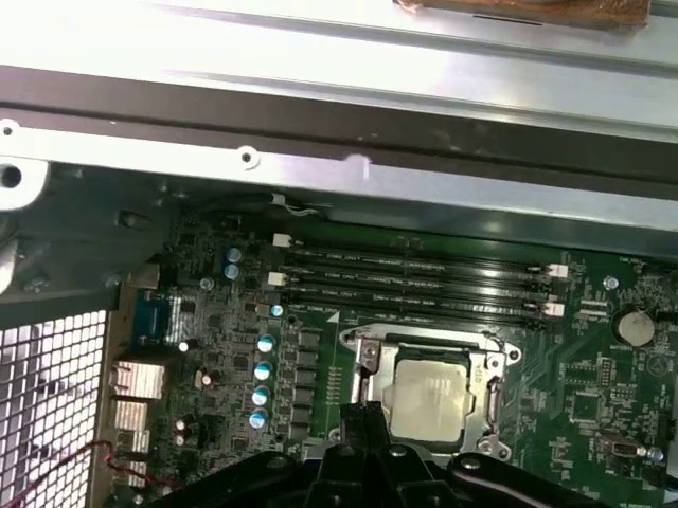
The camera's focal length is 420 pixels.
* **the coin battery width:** 2.2 centimeters
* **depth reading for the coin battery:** 23.2 centimeters
